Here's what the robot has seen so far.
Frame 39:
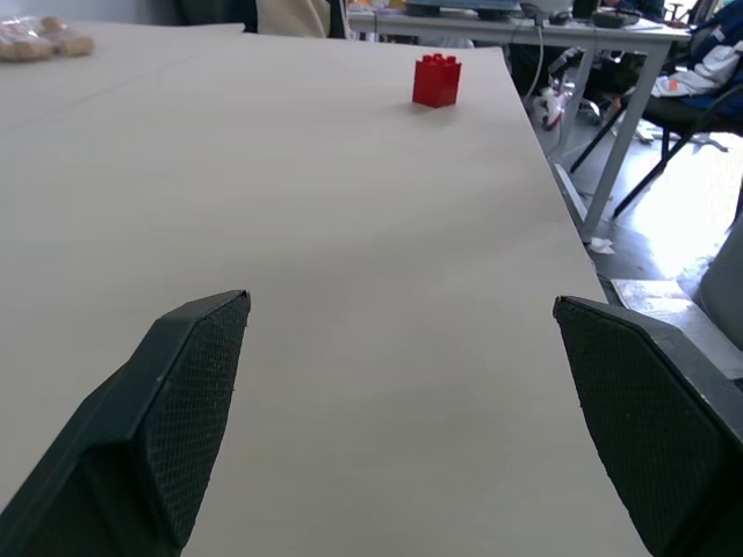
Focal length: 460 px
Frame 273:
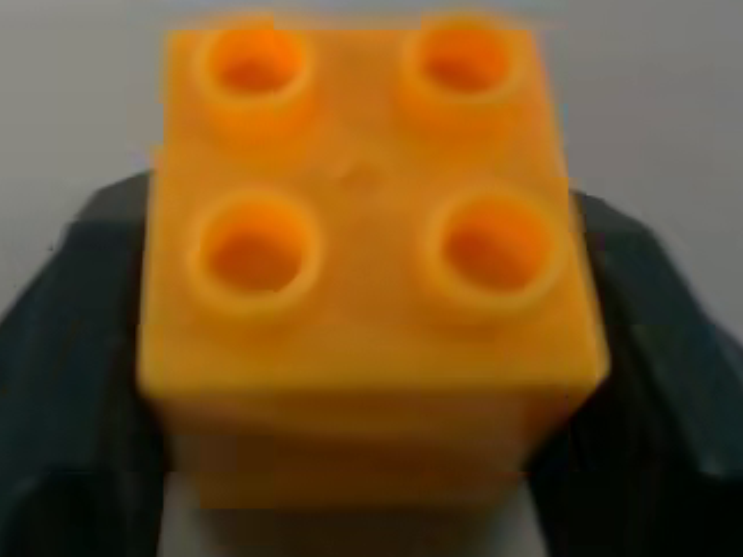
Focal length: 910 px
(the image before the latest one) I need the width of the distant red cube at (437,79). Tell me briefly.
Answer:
The distant red cube at (437,79): about 4.5 centimetres.
